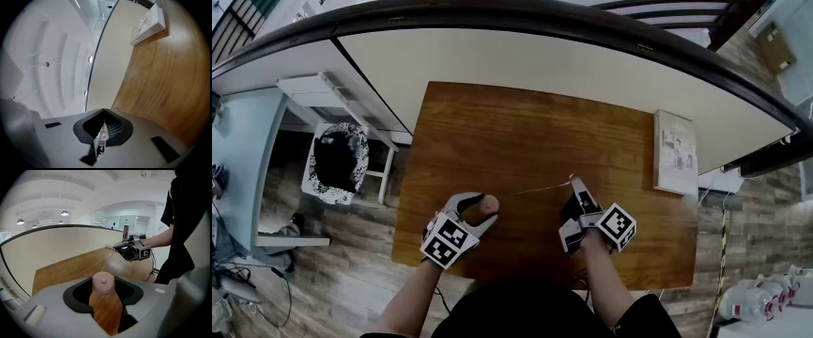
[INFO] which farther the thin pale tape at pixel column 110, row 257 or the round pink tape measure at pixel column 103, row 283: The thin pale tape.
[INFO] pixel column 114, row 220 depth value: 379.0 centimeters.
[INFO] pixel column 75, row 211 z distance from camera: 300.6 centimeters.
[INFO] pixel column 73, row 220 z-depth: 349.5 centimeters.
[INFO] pixel column 141, row 266 camera depth: 31.8 centimeters.
[INFO] pixel column 118, row 259 ↔ pixel column 65, row 220 distance: 576.7 centimeters.
